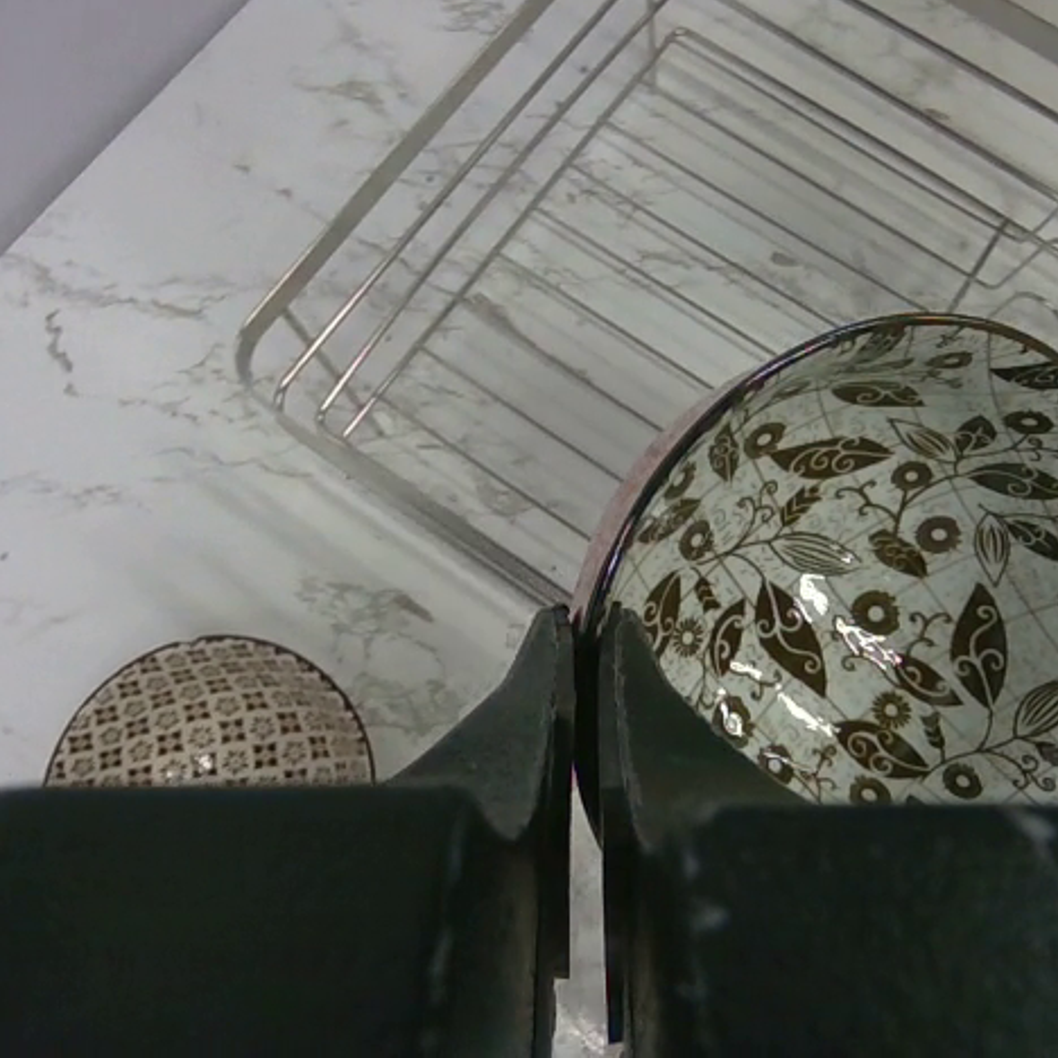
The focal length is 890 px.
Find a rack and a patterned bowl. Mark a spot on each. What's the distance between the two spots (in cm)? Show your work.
Rack: pixel (681, 177), depth ≈ 45.9 cm
Patterned bowl: pixel (213, 708), depth ≈ 34.7 cm
Offset in the image plane ≈ 31.8 cm
Depth offset = 45.9 - 34.7 = 11.2 cm
Straight-line distance = sqrt(offset in the image plane^2 + depth offset^2) = sqrt(31.8^2 + 11.2^2) = 33.7 cm
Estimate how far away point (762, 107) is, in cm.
47.3
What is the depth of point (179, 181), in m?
0.442
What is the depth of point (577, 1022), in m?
0.095
